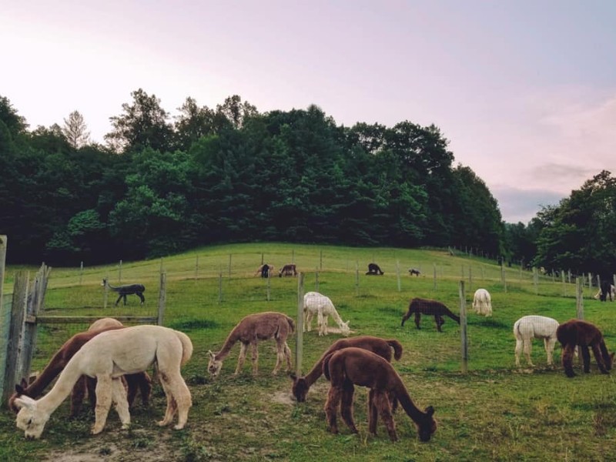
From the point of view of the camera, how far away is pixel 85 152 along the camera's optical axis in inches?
2808

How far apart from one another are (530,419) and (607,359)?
5863mm

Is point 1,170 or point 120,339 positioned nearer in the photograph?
point 120,339

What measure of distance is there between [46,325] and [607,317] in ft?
78.7

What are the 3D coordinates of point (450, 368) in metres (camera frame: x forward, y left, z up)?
(13.20, -3.95, -3.82)

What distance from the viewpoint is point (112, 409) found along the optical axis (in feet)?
29.6

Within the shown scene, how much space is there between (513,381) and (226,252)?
145ft

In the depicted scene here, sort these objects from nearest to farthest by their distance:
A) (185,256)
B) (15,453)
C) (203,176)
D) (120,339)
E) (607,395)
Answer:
(15,453)
(120,339)
(607,395)
(185,256)
(203,176)

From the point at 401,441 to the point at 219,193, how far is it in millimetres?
63099

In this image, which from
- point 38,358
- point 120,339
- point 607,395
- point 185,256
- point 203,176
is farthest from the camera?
point 203,176

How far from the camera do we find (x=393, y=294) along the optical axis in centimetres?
2825

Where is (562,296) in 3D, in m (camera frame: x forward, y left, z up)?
(31.22, -16.74, -4.33)

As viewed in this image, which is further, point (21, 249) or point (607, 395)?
point (21, 249)

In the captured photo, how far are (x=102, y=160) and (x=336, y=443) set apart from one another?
240 feet

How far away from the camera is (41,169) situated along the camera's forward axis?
6375cm

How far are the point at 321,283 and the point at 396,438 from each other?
24077 mm

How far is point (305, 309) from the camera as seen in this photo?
18.9 m

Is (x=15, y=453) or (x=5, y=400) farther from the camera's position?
(x=5, y=400)

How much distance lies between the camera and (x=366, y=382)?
810cm

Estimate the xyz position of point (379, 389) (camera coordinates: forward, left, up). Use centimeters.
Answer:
(802, -122, -267)

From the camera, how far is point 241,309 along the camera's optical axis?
22812 millimetres

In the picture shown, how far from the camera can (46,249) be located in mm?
60719

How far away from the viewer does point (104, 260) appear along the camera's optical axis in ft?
212
